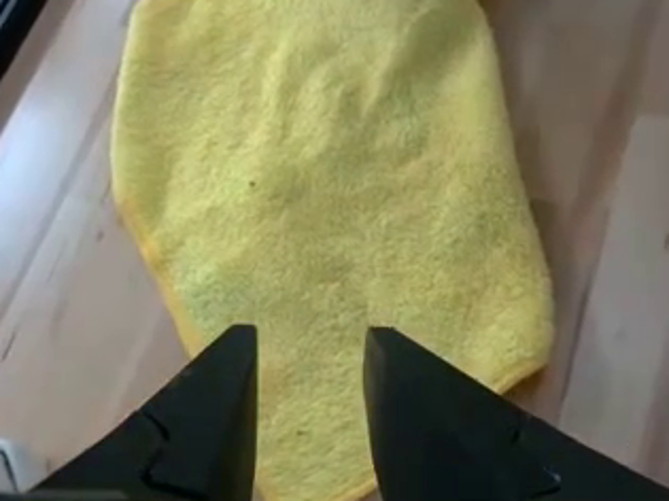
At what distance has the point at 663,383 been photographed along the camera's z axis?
26.2cm

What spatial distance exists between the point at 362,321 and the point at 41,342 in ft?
0.531

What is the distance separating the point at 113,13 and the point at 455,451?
40.8 cm

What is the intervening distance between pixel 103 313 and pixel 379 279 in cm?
13.7

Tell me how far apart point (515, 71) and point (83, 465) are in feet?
1.009

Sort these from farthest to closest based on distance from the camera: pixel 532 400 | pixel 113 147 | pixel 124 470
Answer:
pixel 113 147 → pixel 532 400 → pixel 124 470

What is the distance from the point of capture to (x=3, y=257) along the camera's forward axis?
1.173ft

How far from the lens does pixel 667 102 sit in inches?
12.06

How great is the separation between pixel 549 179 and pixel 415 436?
240 millimetres

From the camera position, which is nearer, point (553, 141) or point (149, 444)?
point (149, 444)

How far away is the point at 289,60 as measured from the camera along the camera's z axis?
1.165ft

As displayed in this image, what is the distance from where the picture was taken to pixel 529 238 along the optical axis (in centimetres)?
29.2

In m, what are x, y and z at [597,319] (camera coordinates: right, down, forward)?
(0.100, 0.026, 0.276)

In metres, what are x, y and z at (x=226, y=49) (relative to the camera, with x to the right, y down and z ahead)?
(-0.060, -0.111, 0.374)

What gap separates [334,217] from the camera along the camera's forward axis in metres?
0.321

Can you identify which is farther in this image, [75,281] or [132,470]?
[75,281]

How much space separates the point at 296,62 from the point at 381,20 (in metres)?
0.048

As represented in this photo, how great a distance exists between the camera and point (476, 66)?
0.327m

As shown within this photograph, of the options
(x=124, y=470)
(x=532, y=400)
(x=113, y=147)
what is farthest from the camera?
(x=113, y=147)

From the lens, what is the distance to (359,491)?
26.8cm

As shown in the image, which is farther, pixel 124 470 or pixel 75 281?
pixel 75 281

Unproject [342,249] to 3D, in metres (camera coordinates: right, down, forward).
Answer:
(0.003, -0.001, 0.313)

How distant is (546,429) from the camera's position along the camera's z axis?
2.93 inches
